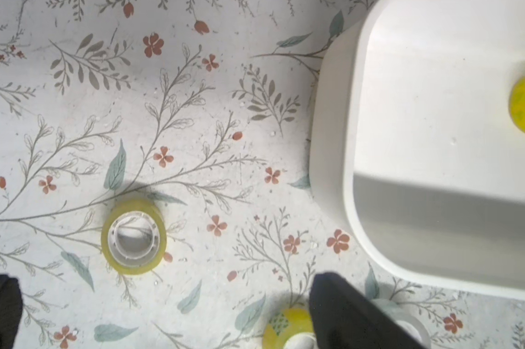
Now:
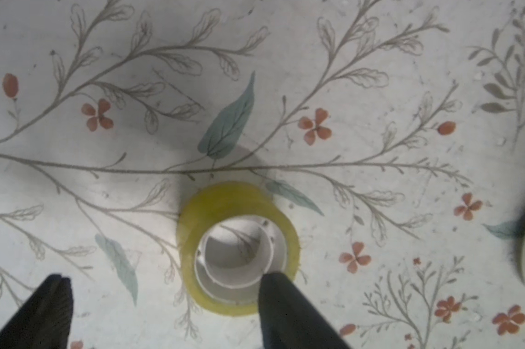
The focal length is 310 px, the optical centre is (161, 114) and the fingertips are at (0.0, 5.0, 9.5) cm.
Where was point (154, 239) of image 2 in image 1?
[94, 246]
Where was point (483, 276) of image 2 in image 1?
[305, 216]
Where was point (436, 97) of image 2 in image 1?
[223, 121]
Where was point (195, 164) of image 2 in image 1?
[104, 195]
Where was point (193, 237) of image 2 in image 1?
[104, 232]
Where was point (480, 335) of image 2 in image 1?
[324, 256]
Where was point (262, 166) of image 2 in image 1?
[142, 186]
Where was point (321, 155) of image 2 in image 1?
[173, 171]
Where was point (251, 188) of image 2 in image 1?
[139, 200]
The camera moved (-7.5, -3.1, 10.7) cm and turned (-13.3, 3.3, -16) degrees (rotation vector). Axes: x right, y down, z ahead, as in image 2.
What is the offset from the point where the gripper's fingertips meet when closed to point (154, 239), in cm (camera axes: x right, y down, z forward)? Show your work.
Same point in image 1: (94, 246)
Lens distortion: small
With the camera's turn undone = (94, 246) rotated by (13.3, -3.3, 16) degrees = (57, 145)
Shift in x = 57 - 154 = -97 px
Pixels from centre = 57 - 161 = -104 px
Depth = (focal length * move right - pixels from centre * move ahead) / shift = (310 * (-7.5) - (-104) * 10.7) / (-97) = (-2325 - (-1112.8)) / (-97) = -1212.2 / (-97) = 12.5 cm
Right of the camera: about -0.3 cm
Down from the camera: about 4.7 cm
From the fingertips = (right, down, depth) - fingertips = (-0.3, 4.7, 12.5) - (0.0, 5.0, 9.5) = (-0.3, -0.3, 3.0) cm
Between the fingers? no
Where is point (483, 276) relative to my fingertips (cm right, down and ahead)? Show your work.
Same point in image 1: (305, 216)
Lens distortion: small
With the camera's turn undone = (305, 216) rotated by (13.3, -3.3, 16) degrees = (255, 170)
Shift in x = 255 - 483 = -228 px
Pixels from centre = 255 - 161 = 94 px
Depth = (focal length * move right - pixels from centre * move ahead) / shift = (310 * (-7.5) - 94 * 10.7) / (-228) = (-2325 - 1005.8) / (-228) = -3330.8 / (-228) = 14.6 cm
Right of the camera: about 15.3 cm
Down from the camera: about 7.2 cm
From the fingertips = (right, down, depth) - fingertips = (15.3, 7.2, 14.6) - (0.0, 5.0, 9.5) = (15.3, 2.2, 5.1) cm
Between the fingers? no
